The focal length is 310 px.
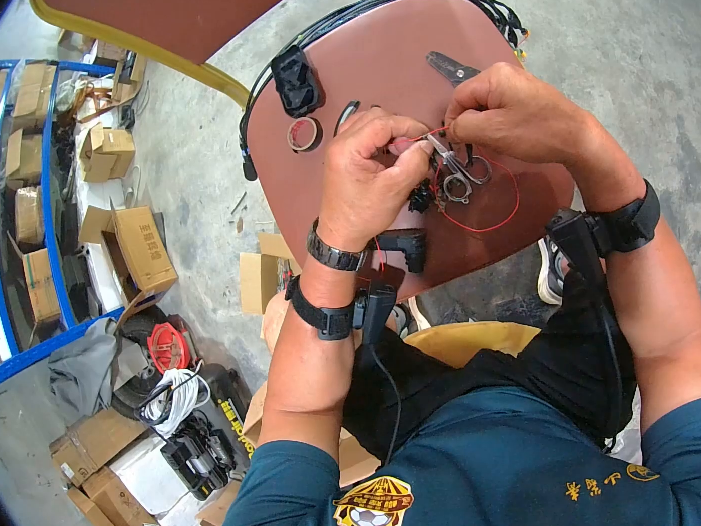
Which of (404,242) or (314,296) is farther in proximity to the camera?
(404,242)

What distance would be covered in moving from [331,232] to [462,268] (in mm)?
173

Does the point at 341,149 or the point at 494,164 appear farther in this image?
the point at 494,164

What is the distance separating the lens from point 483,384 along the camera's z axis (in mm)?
393

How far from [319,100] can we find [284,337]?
0.29 meters

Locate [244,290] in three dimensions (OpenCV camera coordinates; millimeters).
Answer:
(-333, 84, 918)

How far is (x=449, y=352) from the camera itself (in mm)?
551

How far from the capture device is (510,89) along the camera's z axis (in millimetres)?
167

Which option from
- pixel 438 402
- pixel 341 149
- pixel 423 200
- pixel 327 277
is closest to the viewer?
pixel 341 149

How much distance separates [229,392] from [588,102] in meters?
1.52

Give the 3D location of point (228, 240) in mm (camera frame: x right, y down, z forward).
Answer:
(-451, -82, 1069)

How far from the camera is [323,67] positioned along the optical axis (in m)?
0.36

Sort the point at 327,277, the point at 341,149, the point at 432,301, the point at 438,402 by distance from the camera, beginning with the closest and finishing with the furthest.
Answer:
1. the point at 341,149
2. the point at 327,277
3. the point at 438,402
4. the point at 432,301

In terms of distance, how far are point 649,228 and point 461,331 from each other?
1.455ft

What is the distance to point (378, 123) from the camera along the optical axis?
0.23 metres

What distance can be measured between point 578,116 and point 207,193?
3.857ft

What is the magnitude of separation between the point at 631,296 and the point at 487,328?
37.6 centimetres

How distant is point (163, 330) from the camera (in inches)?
49.08

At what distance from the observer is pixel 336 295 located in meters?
0.29

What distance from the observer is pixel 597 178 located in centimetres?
16.1

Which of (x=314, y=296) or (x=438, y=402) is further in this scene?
(x=438, y=402)

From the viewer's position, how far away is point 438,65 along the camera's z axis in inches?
11.83

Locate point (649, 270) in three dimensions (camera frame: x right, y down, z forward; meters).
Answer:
(0.231, 0.006, 0.155)
